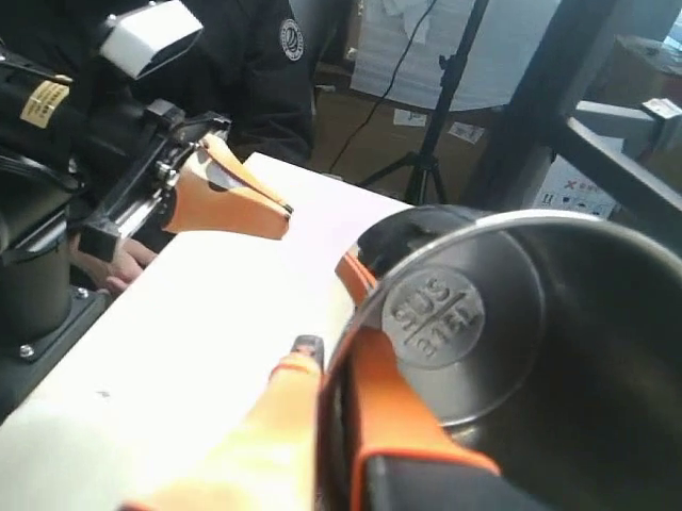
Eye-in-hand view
Figure out whether the spot at pixel (x=319, y=282) or the spot at pixel (x=41, y=187) is nearer the camera. Tell me briefly.
The spot at pixel (x=41, y=187) is in front.
what is distance of the spot at pixel (x=396, y=179) to the camera
Tell me briefly.
Its depth is about 177.3 cm.
Is the spot at pixel (x=115, y=437) less than 61 cm out from the lens?
yes
Distance, the spot at pixel (x=173, y=386) to the spot at pixel (x=396, y=179)? Tell me briefly.
Estimated: 141.1 cm.
Depth check: is the spot at pixel (x=194, y=84) in front of the spot at pixel (x=173, y=386) from the camera's point of view?
no
